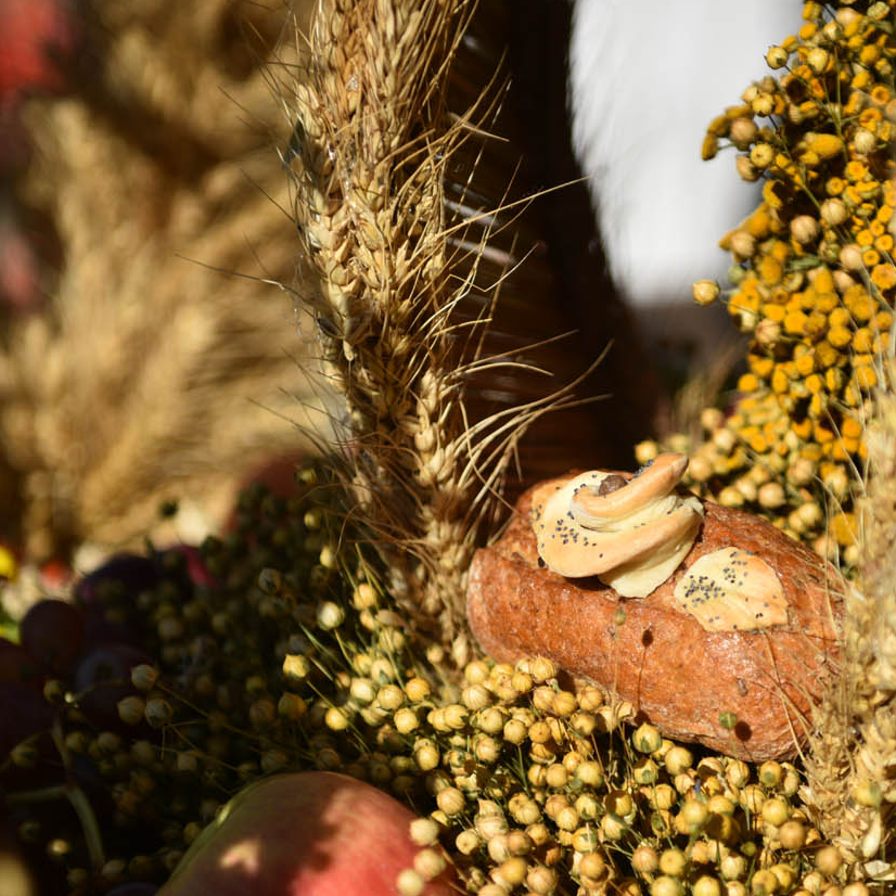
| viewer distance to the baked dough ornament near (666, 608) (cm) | 29.2 |
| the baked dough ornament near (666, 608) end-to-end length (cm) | 8.4 |
